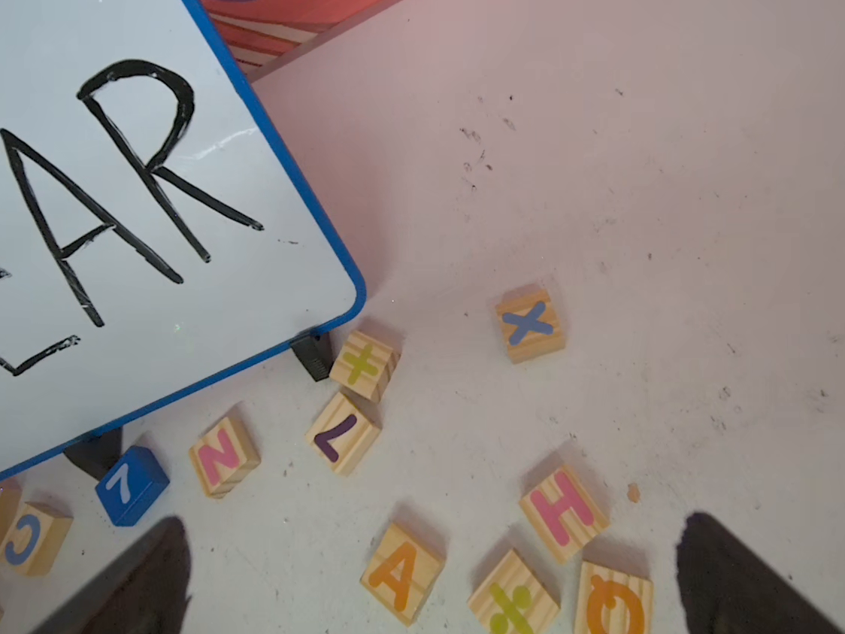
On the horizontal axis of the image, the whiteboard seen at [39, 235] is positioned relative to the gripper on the left.
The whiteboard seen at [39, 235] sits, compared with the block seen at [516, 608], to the left in the photo.
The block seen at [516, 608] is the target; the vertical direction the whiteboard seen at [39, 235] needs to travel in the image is down.
